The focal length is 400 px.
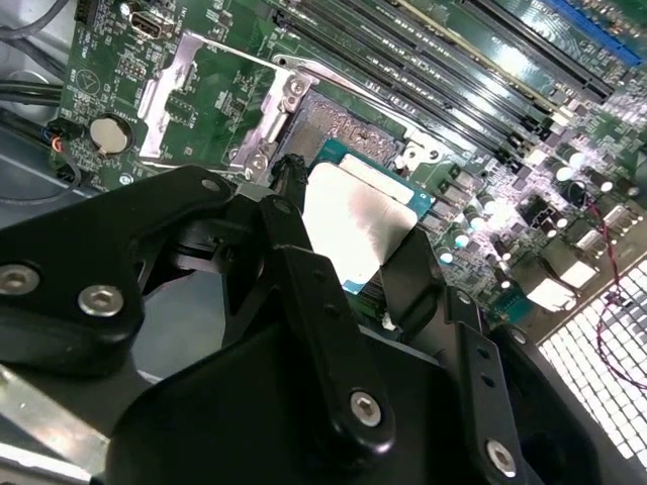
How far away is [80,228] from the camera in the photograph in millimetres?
74

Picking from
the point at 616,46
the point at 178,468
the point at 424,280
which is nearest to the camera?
the point at 178,468

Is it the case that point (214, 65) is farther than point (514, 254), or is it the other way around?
point (514, 254)

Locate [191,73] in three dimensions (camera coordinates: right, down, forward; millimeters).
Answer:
(-67, -85, 205)

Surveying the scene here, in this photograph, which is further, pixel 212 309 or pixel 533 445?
pixel 212 309

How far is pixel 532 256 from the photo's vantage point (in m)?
0.250

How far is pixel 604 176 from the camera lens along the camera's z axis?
0.223 meters

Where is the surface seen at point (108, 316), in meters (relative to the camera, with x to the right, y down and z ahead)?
(-0.033, 0.012, 0.061)

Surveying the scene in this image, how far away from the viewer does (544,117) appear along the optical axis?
20.2cm

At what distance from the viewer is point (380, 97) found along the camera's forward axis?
0.206 m

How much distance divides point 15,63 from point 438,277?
0.254 m

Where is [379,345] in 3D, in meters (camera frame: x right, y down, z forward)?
(0.013, 0.024, 0.090)

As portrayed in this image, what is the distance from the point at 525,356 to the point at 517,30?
0.508ft

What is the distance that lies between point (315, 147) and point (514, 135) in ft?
0.345

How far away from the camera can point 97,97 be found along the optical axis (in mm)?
213

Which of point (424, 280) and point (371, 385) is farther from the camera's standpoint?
point (424, 280)

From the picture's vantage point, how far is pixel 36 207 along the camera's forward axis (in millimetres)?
212

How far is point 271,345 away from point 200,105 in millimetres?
174

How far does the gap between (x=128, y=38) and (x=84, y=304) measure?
7.27 inches

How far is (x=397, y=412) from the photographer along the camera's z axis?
7.5 cm

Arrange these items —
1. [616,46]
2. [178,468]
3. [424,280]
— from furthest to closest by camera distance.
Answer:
[616,46] > [424,280] > [178,468]

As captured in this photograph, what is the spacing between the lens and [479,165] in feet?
0.735
